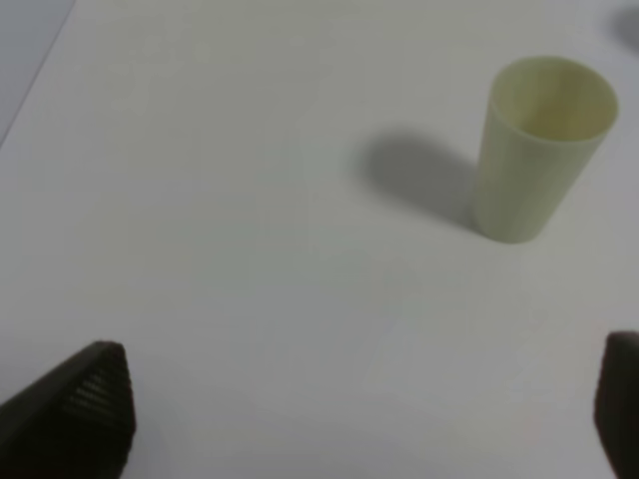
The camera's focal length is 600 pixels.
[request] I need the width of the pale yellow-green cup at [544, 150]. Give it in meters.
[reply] ~0.058 m
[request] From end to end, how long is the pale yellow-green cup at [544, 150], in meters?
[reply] ~0.110 m
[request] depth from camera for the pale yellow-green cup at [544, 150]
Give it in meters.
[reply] ~0.301 m
